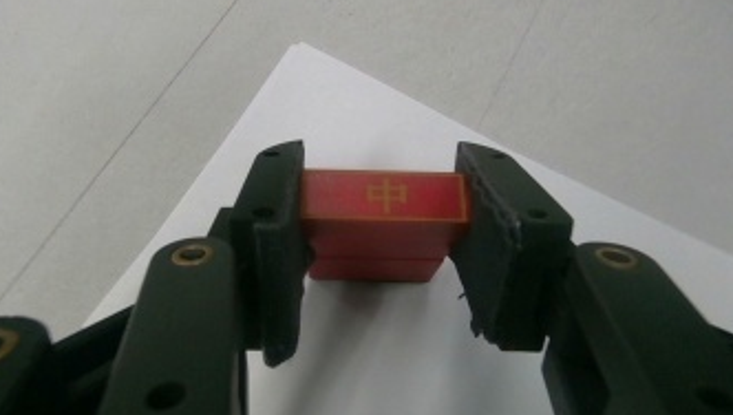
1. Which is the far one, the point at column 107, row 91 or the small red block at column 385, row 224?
point at column 107, row 91
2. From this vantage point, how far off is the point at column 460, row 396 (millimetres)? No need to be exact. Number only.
118
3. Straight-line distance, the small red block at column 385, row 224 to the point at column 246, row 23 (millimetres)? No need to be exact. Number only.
103
